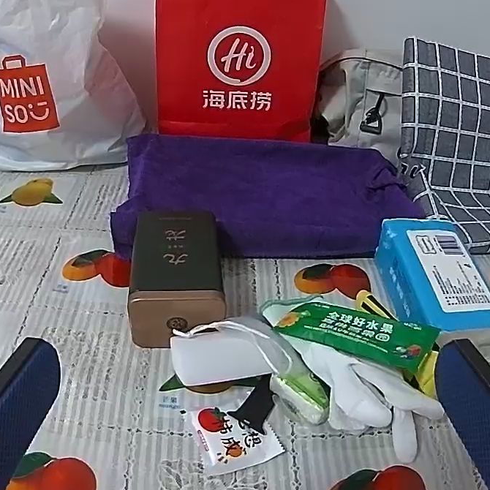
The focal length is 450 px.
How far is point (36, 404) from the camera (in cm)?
8.9
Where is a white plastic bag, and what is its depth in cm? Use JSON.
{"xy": [50, 100], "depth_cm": 50.3}
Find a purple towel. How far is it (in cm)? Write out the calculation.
Location: (278, 199)
Opposite edges: (129, 195), (409, 196)
Apparent size = √((409 - 129)² + (196 - 195)²) = 280 px
Physical size ≈ 34.7 cm
Depth = focal length × physical size / apparent size = 450 × 34.7 / 280 = 55.8 cm
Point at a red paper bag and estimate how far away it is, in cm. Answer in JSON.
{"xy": [238, 34], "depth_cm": 56.3}
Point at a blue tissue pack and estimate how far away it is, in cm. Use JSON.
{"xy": [432, 279], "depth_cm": 39.5}
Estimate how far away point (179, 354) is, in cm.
32.8
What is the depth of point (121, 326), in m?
0.396
